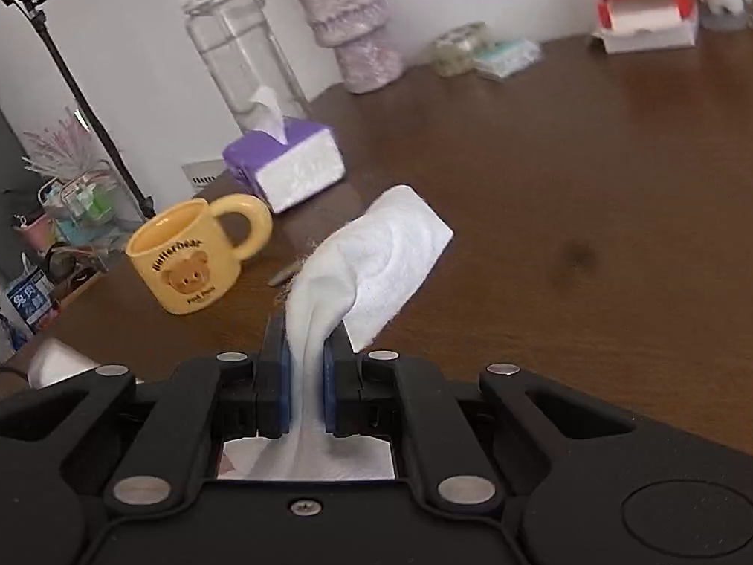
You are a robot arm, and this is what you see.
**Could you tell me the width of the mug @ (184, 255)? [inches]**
Somewhere near 5.4 in.

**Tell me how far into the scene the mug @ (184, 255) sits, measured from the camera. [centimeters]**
Somewhere near 49.4 cm.

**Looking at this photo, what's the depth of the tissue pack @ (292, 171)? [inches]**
Its depth is about 23.5 in.

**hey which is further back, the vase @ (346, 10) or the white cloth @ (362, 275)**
The vase is farther.

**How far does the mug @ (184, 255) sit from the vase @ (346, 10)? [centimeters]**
I get 49.5 cm.

